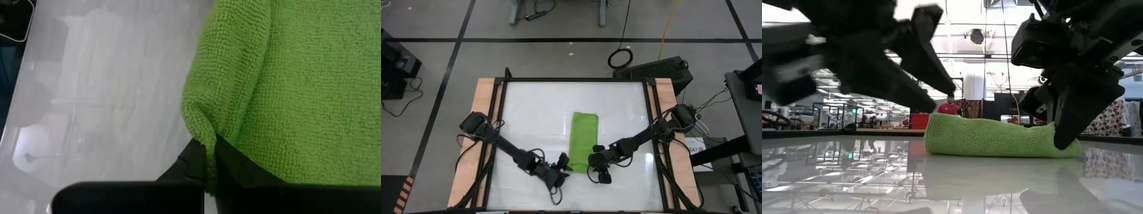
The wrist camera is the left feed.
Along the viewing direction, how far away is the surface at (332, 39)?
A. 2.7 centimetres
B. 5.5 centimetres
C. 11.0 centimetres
C. 11.0 centimetres
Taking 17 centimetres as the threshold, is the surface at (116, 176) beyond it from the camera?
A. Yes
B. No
B. No
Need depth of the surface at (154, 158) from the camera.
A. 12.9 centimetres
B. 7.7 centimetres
A. 12.9 centimetres
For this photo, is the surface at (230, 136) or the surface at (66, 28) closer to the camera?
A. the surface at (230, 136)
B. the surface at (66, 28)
A. the surface at (230, 136)
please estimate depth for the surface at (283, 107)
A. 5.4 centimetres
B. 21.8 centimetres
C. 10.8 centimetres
C. 10.8 centimetres
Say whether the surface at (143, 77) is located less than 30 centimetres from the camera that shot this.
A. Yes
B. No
A. Yes
